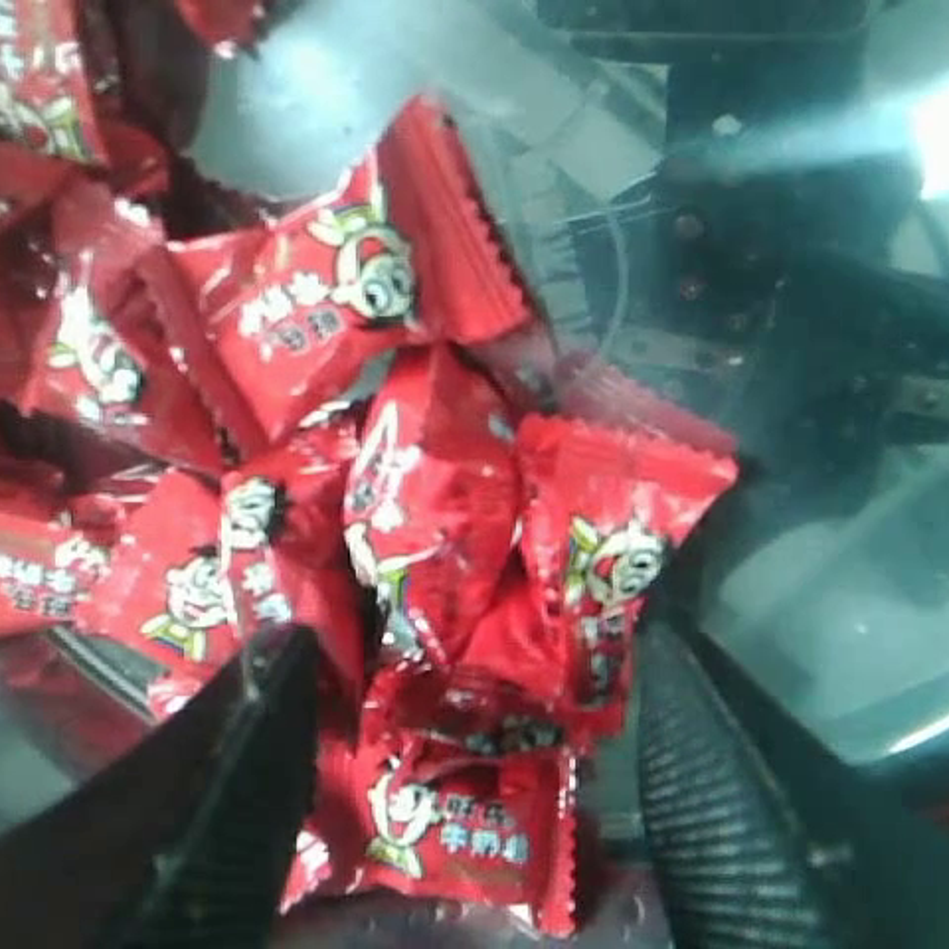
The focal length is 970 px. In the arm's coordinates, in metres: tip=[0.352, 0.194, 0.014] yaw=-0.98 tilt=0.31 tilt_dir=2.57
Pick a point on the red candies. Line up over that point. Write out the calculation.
Red candies: at (394, 495)
Where the gripper would land: (484, 688)
Offset right in the image ≈ -0.012 m
Offset up in the image ≈ 0.023 m
Image right, in the arm's axes = (cos(yaw), sin(yaw)) = (cos(-0.98), sin(-0.98)) = (0.557, -0.830)
Image up, in the arm's axes = (-sin(yaw), cos(yaw)) = (0.830, 0.557)
Move = offset right × image right + offset up × image up = -0.012 × (0.557, -0.830) + 0.023 × (0.830, 0.557) = (0.012, 0.023) m
New position = tip + move = (0.352, 0.194) + (0.012, 0.023) = (0.364, 0.217) m
Distance to move = √(0.012² + 0.023²) = 0.026 m
Lined up before moving (within 0.02 m)? 0.026 ≥ 0.02, so no
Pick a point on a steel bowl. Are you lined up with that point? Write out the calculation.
Steel bowl: at (847, 586)
Where the gripper would land: (484, 688)
Offset right in the image ≈ 0.043 m
Offset up in the image ≈ 0.006 m
Image right, in the arm's axes = (cos(yaw), sin(yaw)) = (cos(-0.98), sin(-0.98)) = (0.557, -0.830)
Image up, in the arm's axes = (-sin(yaw), cos(yaw)) = (0.830, 0.557)
Move = offset right × image right + offset up × image up = 0.043 × (0.557, -0.830) + 0.006 × (0.830, 0.557) = (0.029, -0.032) m
New position = tip + move = (0.352, 0.194) + (0.029, -0.032) = (0.381, 0.162) m
Distance to move = √(0.029² + (-0.032)²) = 0.043 m
Lined up (within 0.02 m)? 0.043 ≥ 0.02, so no
